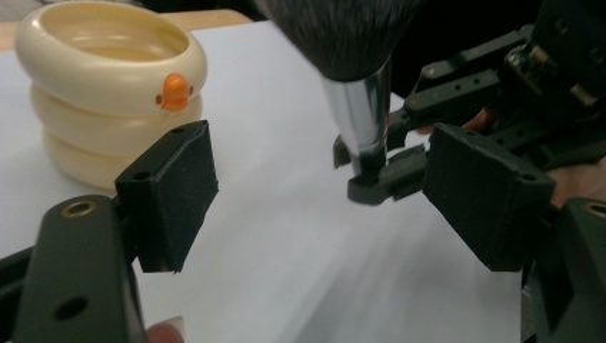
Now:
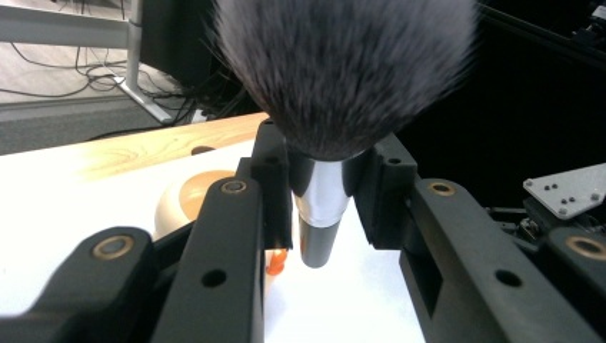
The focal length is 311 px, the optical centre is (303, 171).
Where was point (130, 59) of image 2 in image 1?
out of view
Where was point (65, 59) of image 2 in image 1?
out of view
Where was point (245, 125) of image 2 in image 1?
[197, 19]
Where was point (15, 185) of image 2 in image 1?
out of view
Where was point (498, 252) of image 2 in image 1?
on the gripper
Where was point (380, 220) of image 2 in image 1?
on the gripper
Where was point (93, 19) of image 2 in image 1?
out of view
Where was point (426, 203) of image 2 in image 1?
on the gripper
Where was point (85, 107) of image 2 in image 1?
hidden
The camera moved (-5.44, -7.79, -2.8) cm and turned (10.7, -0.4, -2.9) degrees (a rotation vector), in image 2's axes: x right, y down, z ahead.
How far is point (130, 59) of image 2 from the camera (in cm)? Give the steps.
Same point in image 1: out of view, so can't triangulate
Depth ≈ 172.7 cm
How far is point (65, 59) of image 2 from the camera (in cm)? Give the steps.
Same point in image 1: out of view, so can't triangulate
Depth ≈ 186.7 cm
